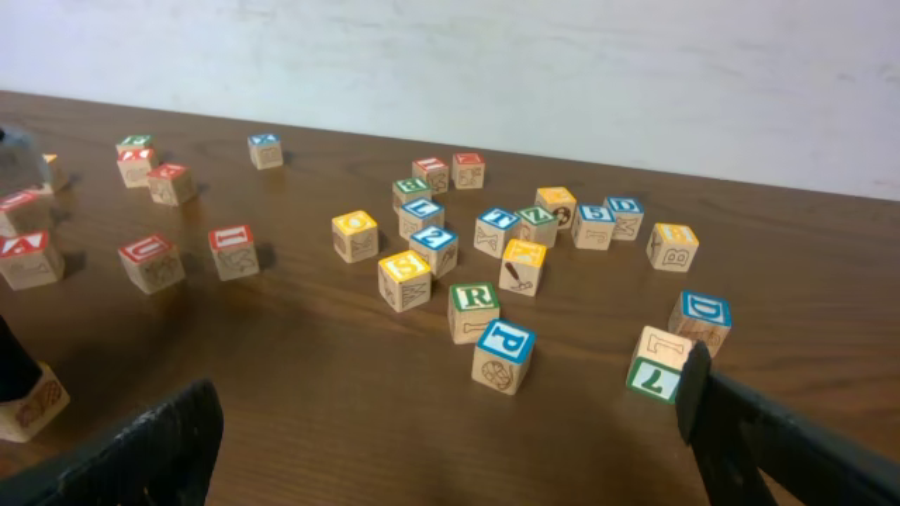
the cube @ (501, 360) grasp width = 3.2 cm
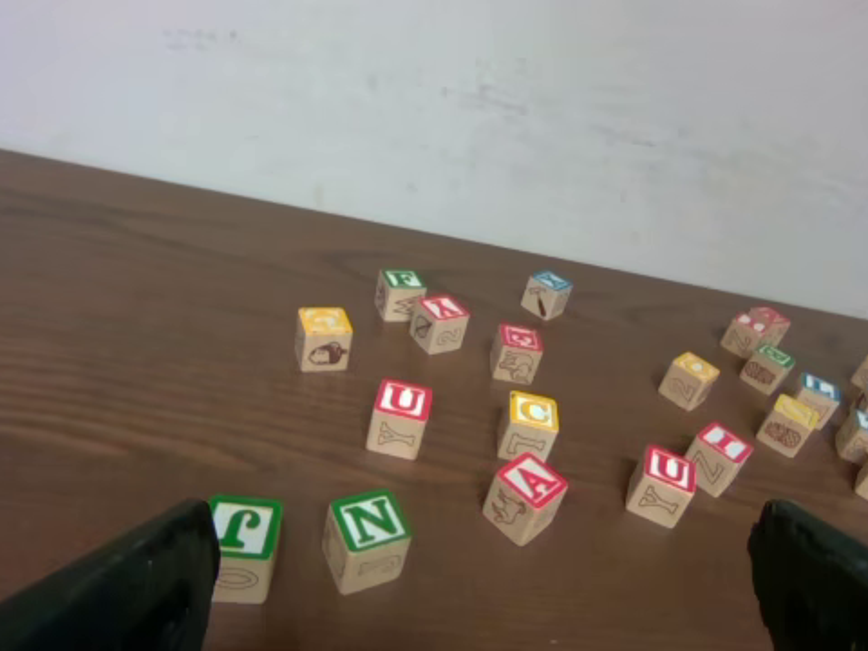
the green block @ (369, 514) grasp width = 2.7 cm
